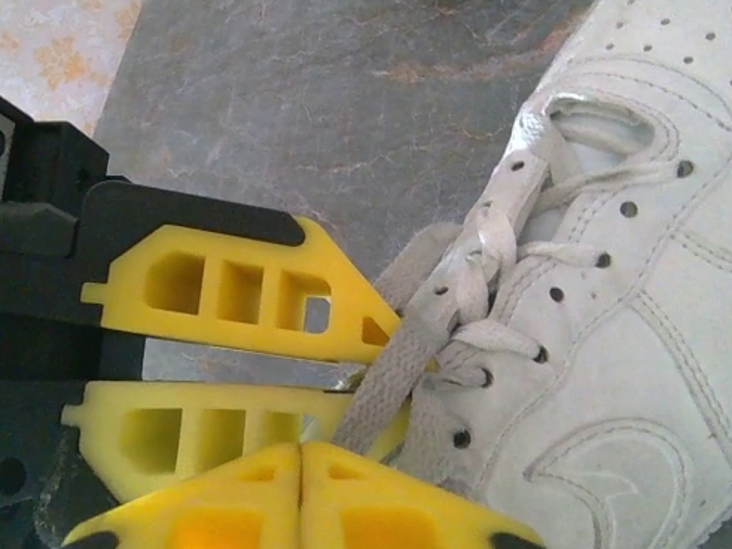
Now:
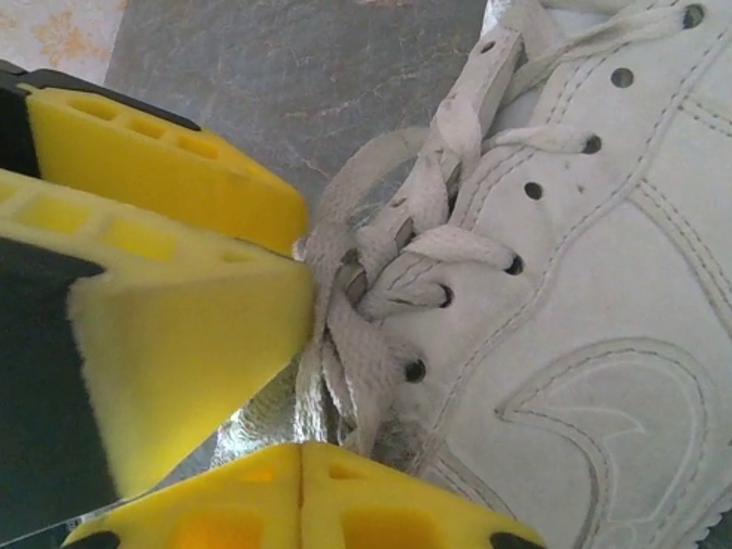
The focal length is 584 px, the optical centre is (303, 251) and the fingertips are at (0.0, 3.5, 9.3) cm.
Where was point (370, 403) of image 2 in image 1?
[430, 465]
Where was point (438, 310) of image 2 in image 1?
[480, 389]
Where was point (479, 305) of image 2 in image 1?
[513, 387]
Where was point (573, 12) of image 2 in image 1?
[589, 147]
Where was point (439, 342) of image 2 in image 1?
[481, 416]
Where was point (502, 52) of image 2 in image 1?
[533, 177]
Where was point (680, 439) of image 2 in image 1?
[665, 500]
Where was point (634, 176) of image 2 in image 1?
[635, 288]
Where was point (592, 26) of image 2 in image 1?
[607, 165]
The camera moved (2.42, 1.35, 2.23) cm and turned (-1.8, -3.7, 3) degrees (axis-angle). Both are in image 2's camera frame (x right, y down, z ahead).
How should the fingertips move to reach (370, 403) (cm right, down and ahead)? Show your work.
Match in image 1: (430, 465)
Lens distortion: small
With the camera's turn undone = (430, 465) rotated by (1.8, 3.7, -3) degrees = (479, 440)
Disparity in x = 479 - 370 = 109 px
Pixels from centre = 479 - 303 = 176 px
Depth = (focal length * move right - pixels from centre * move ahead) / disparity = (584 * 2.42 - 176 * 2.23) / 109 = (1413.28 - 392.48) / 109 = 1020.8 / 109 = 9.4 cm
Right of the camera = (x - centre x) * depth / focal length = (370 - 303) * 9.4 / 584 = 1.1 cm
Down from the camera = (y - centre y) * depth / focal length = (403 - 251) * 9.4 / 584 = 2.4 cm
From the fingertips = (right, down, depth) - fingertips = (1.1, 2.4, 9.4) - (0.0, 3.5, 9.3) = (1.1, -1.1, 0.1) cm
Between the fingers? yes
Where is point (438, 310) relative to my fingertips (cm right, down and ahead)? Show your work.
Match in image 1: (480, 389)
Lens distortion: small
With the camera's turn undone = (480, 389) rotated by (1.8, 3.7, -3) degrees = (527, 362)
Disparity in x = 527 - 438 = 89 px
Pixels from centre = 527 - 303 = 224 px
Depth = (focal length * move right - pixels from centre * move ahead) / disparity = (584 * 2.42 - 224 * 2.23) / 89 = (1413.28 - 499.52) / 89 = 913.76 / 89 = 10.3 cm
Right of the camera = (x - centre x) * depth / focal length = (438 - 303) * 10.3 / 584 = 2.4 cm
Down from the camera = (y - centre y) * depth / focal length = (310 - 251) * 10.3 / 584 = 1.0 cm
From the fingertips = (right, down, depth) - fingertips = (2.4, 1.0, 10.3) - (0.0, 3.5, 9.3) = (2.4, -2.5, 1.0) cm
Between the fingers? no
